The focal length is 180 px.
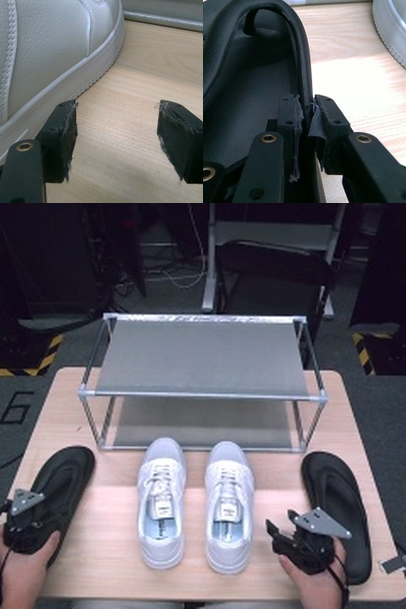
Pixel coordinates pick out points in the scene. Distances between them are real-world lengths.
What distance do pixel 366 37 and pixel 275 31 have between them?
4.25 inches

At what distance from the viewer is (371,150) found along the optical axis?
67mm

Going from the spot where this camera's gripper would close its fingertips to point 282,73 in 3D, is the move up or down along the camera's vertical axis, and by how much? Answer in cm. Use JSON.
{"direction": "up", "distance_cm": 3.2}

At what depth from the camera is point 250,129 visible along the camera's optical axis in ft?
0.390

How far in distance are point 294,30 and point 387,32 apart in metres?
0.139

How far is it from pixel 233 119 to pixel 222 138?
0.63 inches

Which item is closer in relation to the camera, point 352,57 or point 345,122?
point 345,122

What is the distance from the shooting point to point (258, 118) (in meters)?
0.127

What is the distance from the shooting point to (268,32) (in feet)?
0.582

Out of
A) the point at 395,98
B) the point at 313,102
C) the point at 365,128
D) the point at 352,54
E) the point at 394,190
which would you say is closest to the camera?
the point at 394,190

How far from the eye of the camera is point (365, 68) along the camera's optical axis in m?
0.192

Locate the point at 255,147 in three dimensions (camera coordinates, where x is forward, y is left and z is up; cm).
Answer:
(6.5, 1.8, -1.7)

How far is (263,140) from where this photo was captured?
0.228 feet

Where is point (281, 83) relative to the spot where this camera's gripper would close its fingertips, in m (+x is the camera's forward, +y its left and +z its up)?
(0.045, 0.020, 0.022)

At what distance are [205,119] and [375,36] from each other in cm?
20.3

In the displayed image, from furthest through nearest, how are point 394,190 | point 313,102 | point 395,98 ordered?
point 395,98
point 313,102
point 394,190

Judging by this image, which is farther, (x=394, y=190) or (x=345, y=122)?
(x=345, y=122)

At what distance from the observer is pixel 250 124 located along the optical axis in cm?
12.2

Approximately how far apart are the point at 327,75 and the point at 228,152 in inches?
4.46

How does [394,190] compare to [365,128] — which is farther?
[365,128]

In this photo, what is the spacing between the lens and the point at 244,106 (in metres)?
0.132

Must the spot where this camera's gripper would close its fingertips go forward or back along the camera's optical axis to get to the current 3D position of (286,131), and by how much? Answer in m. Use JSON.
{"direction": "back", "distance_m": 0.036}

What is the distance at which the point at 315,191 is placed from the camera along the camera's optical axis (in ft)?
0.288

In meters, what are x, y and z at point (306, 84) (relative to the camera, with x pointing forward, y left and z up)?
(0.105, -0.001, 0.009)

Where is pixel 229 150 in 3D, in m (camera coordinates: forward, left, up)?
(0.104, 0.044, -0.029)

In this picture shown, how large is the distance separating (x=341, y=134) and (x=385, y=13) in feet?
0.621

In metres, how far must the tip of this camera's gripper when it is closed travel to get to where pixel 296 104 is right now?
0.018
